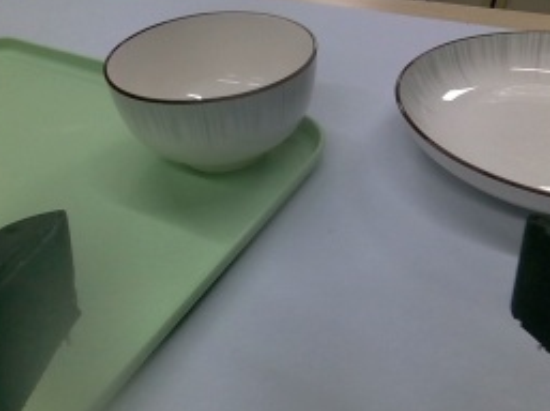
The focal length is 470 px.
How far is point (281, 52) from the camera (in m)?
0.283
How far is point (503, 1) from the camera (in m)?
1.330
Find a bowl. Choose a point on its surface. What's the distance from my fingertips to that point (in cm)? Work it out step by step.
Where the fingertips would meet: at (286, 223), depth ≈ 11.2 cm
Bowl: at (208, 73), depth ≈ 30.1 cm
Ahead = object depth - fingertip depth = 30.1 - 11.2 = 18.9 cm
Right of the fingertips ≈ -3.5 cm
Down from the fingertips ≈ -8.6 cm
Straight-line distance = √(ahead² + right² + down²) = √(18.9² + (-3.5)² + (-8.6)²) = 21.1 cm
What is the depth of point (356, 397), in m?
0.168
